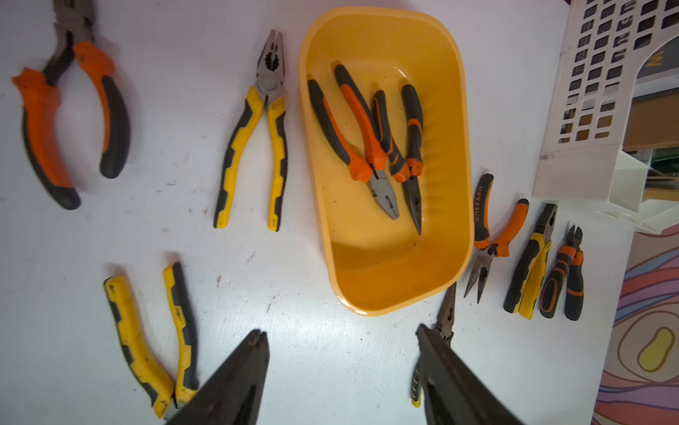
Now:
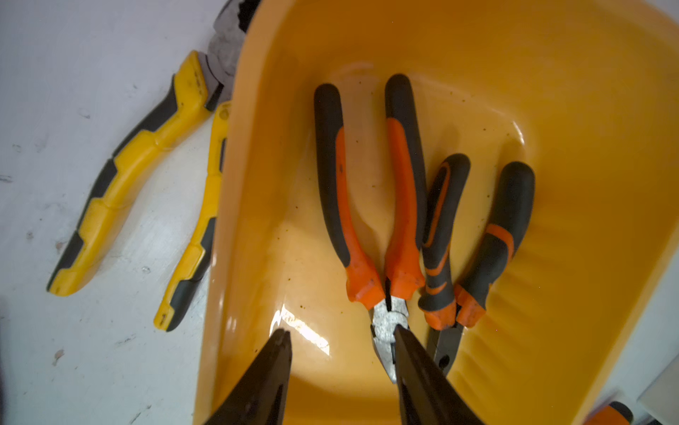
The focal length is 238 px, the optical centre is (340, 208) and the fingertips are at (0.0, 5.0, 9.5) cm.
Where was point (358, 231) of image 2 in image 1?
[348, 144]
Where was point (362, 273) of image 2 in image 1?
[357, 163]
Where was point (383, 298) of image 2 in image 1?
[372, 172]
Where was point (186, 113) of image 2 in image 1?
[257, 113]
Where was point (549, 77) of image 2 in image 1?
[398, 43]
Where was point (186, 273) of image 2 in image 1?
[278, 193]
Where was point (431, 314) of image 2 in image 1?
[398, 173]
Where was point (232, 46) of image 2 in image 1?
[267, 77]
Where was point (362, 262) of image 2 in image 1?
[356, 156]
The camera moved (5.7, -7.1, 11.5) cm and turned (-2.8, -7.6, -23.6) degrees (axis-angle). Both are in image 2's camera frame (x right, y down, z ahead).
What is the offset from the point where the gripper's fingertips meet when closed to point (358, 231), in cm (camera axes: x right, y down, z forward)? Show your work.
In image 1: (348, 144)
Lens distortion: small, but non-square pixels can throw off triangulation
Depth by eye ≈ 13.7 cm
Right of the camera = (x - centre x) · depth / focal length = (358 - 340) · 13.7 / 238 = 1.0 cm
Down from the camera = (y - centre y) · depth / focal length = (231 - 208) · 13.7 / 238 = 1.3 cm
From the fingertips = (right, down, depth) - fingertips = (1.0, 1.3, 13.7) - (0.0, 5.0, 9.5) = (1.0, -3.7, 4.2) cm
If I closed now, would that point be between the fingertips? no
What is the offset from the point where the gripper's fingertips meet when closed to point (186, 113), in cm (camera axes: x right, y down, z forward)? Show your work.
In image 1: (257, 113)
Lens distortion: small
Without the rotation = (257, 113) rotated by (2.8, 7.6, 23.6) degrees = (335, 83)
Shift in x = 335 - 186 = 149 px
Pixels from centre = 335 - 340 = -5 px
Depth = (focal length · move right - pixels from centre · move ahead) / shift = (238 · 5.7 - (-5) · 11.5) / 149 = (1356.6 - (-57.5)) / 149 = 1414.1 / 149 = 9.5 cm
Right of the camera ≈ -6.2 cm
Down from the camera ≈ -3.6 cm
From the fingertips = (right, down, depth) - fingertips = (-6.2, -3.6, 9.5) - (0.0, 5.0, 9.5) = (-6.2, -8.6, 0.0) cm
If I closed now, would that point be between the fingertips? no
